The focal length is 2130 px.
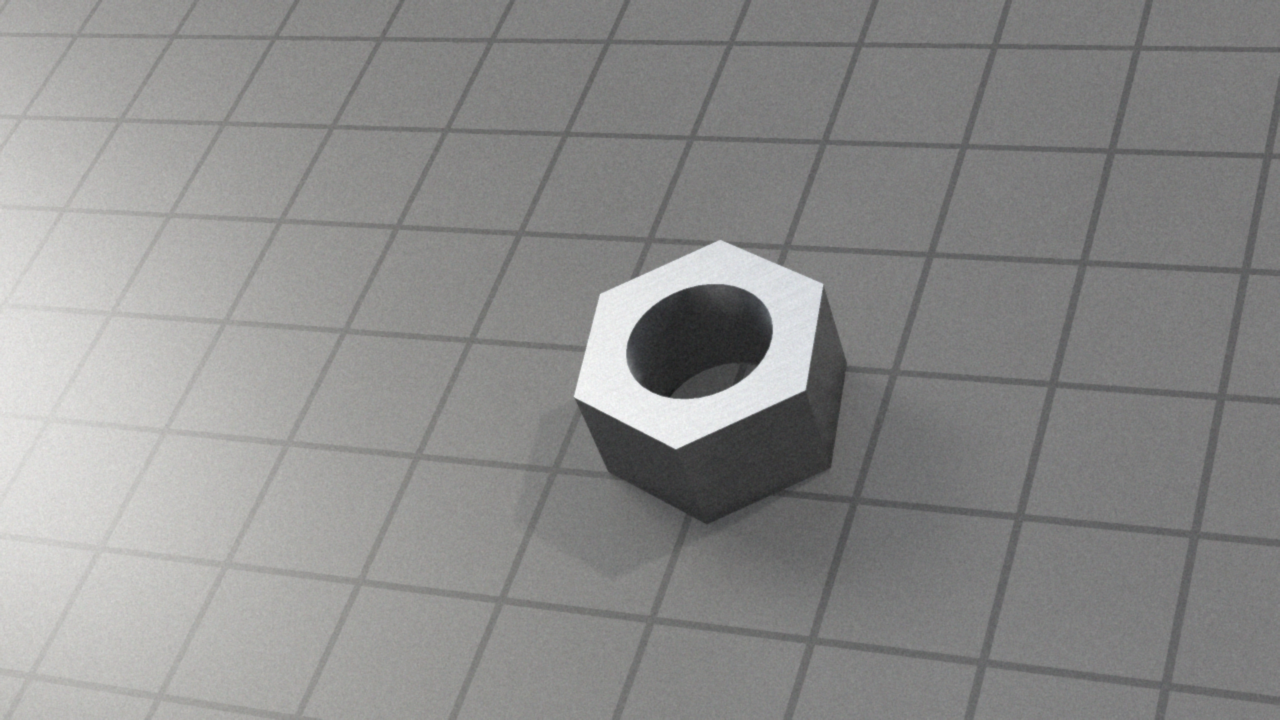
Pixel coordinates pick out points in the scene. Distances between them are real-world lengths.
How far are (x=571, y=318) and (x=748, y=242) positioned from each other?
0.114ft

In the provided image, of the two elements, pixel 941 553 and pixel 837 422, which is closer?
pixel 941 553

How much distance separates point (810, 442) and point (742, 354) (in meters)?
0.030

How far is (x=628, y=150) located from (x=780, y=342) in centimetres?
8.4

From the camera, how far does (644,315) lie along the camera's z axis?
0.352 m

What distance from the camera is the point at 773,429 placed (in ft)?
1.100

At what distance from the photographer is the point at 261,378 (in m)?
0.396

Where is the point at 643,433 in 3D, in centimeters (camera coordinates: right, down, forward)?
(0.1, 1.2, 33.5)

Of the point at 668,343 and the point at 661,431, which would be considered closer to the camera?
the point at 661,431

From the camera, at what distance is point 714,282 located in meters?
0.352

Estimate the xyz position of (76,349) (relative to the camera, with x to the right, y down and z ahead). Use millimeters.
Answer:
(-110, -2, 415)

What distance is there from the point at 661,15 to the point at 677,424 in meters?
0.129

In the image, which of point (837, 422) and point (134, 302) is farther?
point (134, 302)

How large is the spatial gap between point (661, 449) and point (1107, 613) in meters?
0.073

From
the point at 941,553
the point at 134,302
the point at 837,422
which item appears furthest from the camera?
the point at 134,302

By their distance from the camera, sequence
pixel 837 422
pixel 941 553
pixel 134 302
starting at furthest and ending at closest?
pixel 134 302 > pixel 837 422 > pixel 941 553

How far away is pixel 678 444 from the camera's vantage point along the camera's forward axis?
331 mm

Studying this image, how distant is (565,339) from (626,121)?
0.184ft

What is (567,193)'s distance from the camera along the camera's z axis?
407 mm

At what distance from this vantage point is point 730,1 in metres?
0.431

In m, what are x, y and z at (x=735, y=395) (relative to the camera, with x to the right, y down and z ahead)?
(0.015, 0.006, 0.335)

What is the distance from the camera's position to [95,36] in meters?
0.484

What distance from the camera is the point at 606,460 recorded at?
0.355m
